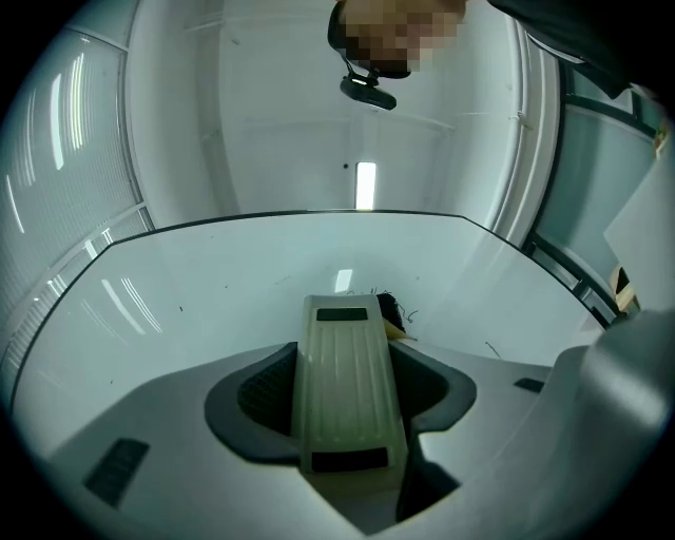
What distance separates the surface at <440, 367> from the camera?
Around 6.1cm.
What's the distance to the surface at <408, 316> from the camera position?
Around 13.4cm.
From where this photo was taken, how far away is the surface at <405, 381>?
Around 7.9cm.
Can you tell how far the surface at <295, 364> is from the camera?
Around 9.2cm.
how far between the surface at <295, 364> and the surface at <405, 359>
Around 6.8cm.
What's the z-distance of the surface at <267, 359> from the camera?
Around 7.5cm.
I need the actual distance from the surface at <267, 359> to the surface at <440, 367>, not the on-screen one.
Around 8.8cm.
